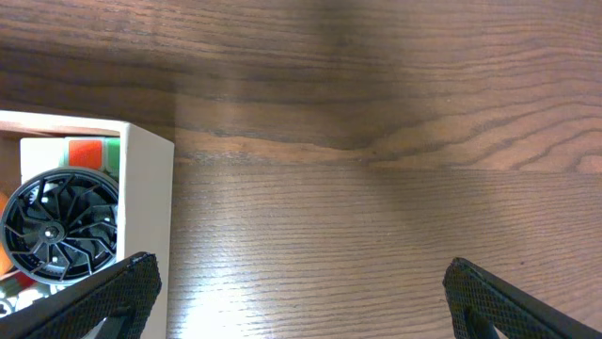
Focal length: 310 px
<question>How far does the camera sit from pixel (320, 190) (centimetres)? Leave out the unit.</question>
<answer>24.2</answer>
<question>Find the depth of pixel (56, 219). I need it in centimetres. Leave out the unit.</question>
<answer>13.0</answer>
<question>Give me the depth of pixel (549, 223). I need it in centimetres. Leave out the unit.</question>
<answer>29.0</answer>
<question>From this vantage point, how far off is pixel (192, 156) (centimetres)? Leave out the unit.</question>
<answer>22.1</answer>
<question>Has pixel (372, 121) got more than 60 cm of space between it and the camera?</question>
<answer>No</answer>
<question>Find the depth of pixel (490, 109). I need it in centimetres. Leave out the unit.</question>
<answer>27.8</answer>
<question>I'd like the distance from the camera to pixel (314, 71). I need it in centimetres. Leave out the unit.</question>
<answer>24.2</answer>
